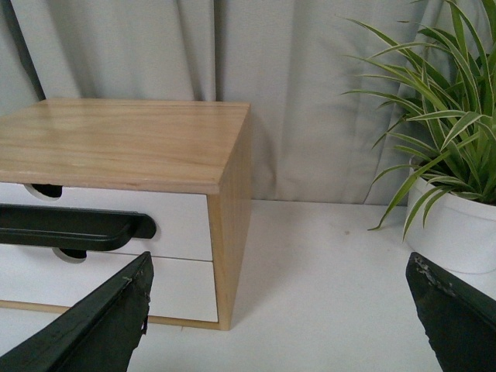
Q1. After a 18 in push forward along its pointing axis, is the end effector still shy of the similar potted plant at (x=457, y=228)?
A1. no

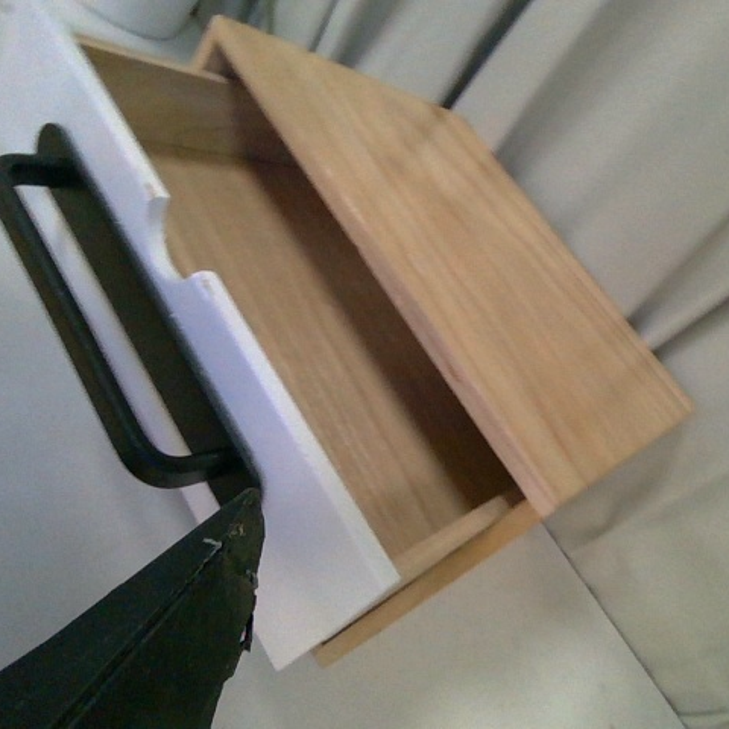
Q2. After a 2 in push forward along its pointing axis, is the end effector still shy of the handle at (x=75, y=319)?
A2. yes

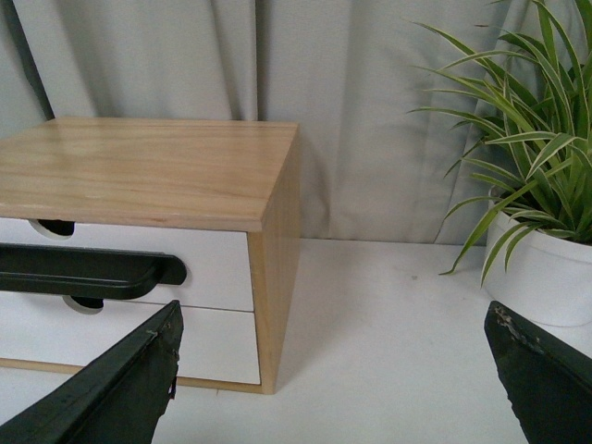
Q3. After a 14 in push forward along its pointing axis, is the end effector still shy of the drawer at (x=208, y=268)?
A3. no

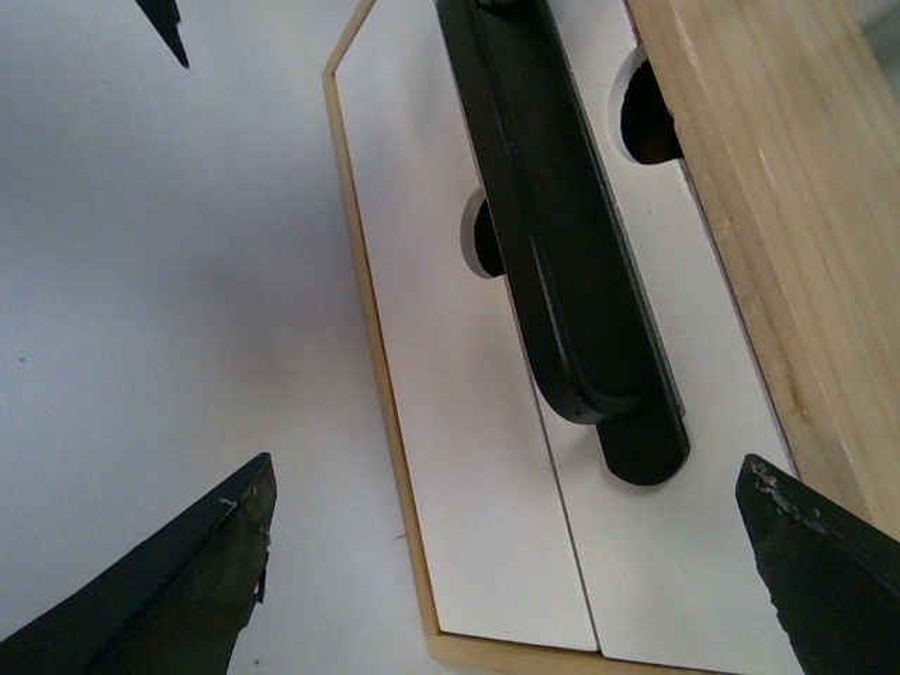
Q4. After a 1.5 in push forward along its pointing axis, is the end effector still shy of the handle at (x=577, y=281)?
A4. yes

